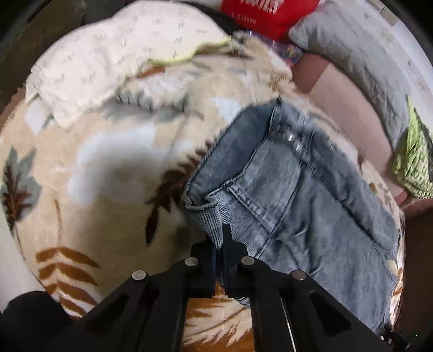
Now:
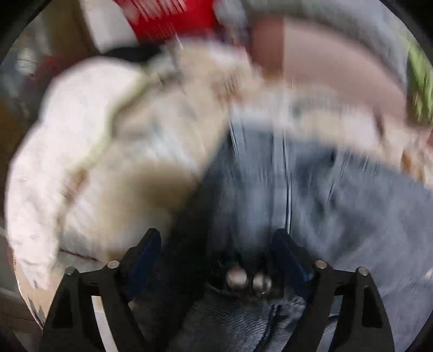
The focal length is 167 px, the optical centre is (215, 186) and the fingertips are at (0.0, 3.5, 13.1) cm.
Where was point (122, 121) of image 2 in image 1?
[198, 57]
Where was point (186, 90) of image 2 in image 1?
[245, 63]
